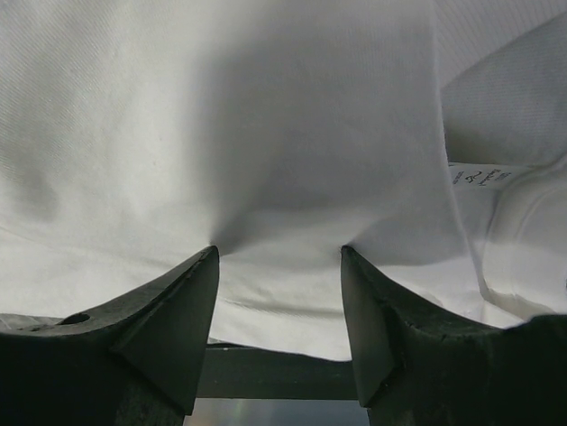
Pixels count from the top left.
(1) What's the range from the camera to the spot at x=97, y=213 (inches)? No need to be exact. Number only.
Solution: 6
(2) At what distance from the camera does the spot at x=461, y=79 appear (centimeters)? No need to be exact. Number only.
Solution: 9
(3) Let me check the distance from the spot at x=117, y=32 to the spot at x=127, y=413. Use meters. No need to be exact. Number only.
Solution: 0.09
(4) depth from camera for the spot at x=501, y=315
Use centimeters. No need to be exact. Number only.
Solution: 15
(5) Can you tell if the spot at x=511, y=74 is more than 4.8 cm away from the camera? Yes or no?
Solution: Yes.
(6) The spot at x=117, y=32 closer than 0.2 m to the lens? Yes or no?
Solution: Yes.
